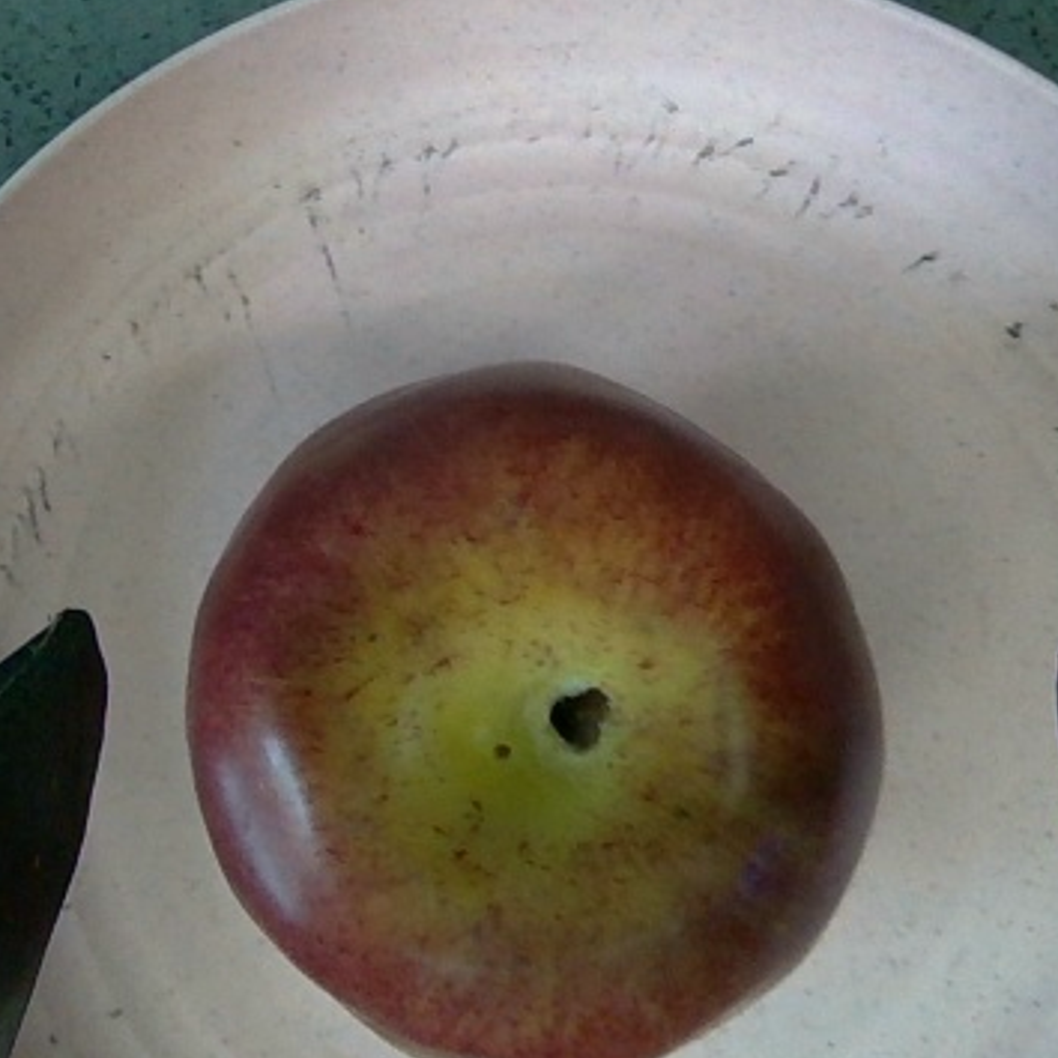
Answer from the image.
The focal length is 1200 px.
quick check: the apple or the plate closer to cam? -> The apple
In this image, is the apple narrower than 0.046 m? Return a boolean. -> False
